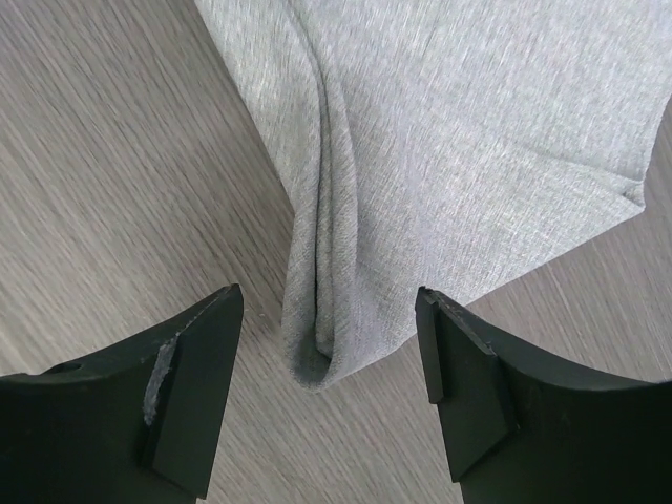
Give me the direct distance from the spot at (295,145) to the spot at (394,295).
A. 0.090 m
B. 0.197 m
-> A
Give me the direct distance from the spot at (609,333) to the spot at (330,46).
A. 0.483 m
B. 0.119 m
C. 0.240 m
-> C
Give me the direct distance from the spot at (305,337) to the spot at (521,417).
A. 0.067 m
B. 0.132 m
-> B
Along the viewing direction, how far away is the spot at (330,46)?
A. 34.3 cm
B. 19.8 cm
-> B
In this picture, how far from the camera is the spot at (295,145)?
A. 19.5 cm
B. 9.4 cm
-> A
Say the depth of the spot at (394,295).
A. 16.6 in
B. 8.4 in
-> B
